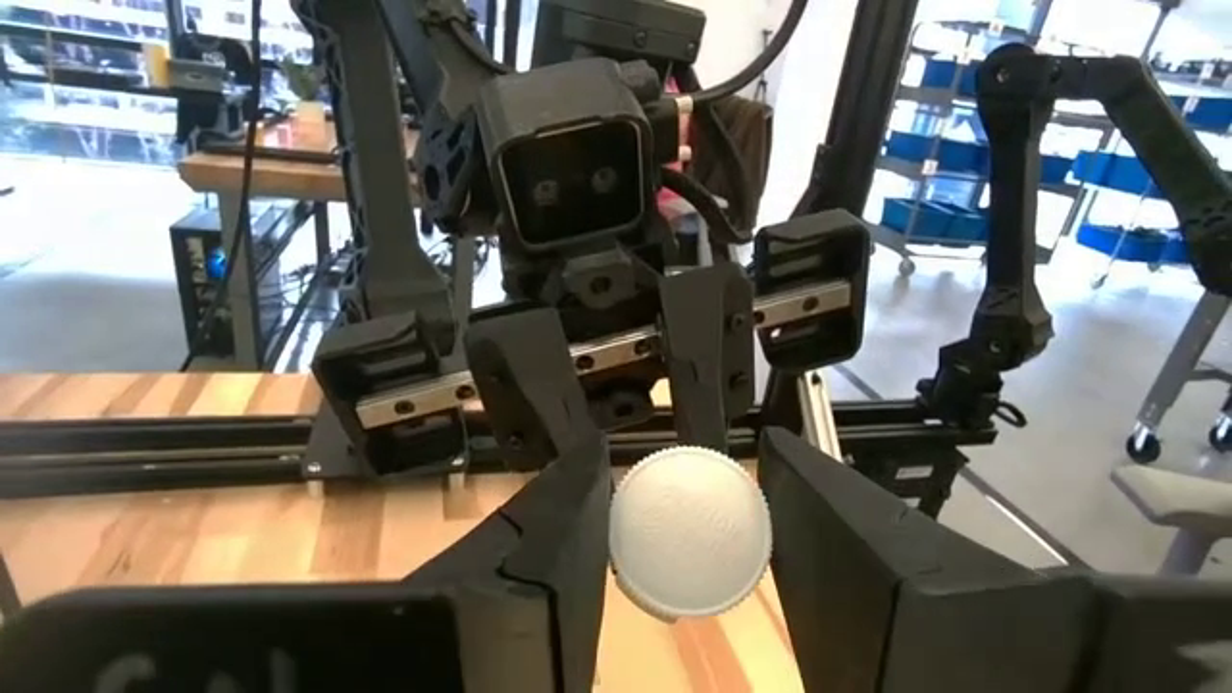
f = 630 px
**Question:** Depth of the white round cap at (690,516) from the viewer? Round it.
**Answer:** 9 cm.

